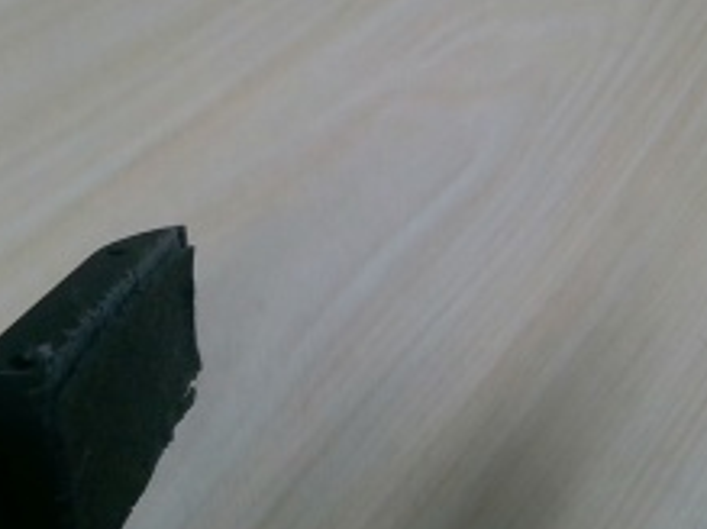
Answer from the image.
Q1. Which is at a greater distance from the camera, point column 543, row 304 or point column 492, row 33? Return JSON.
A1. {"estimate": "point column 492, row 33"}

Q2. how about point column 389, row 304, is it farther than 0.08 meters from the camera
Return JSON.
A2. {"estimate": true}

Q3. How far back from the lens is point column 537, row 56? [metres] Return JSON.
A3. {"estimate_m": 0.183}

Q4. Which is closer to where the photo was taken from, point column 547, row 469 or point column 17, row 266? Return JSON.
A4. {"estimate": "point column 547, row 469"}

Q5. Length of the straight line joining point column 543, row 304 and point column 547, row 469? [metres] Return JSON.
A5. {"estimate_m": 0.034}

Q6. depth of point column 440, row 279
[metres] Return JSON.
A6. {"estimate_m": 0.153}

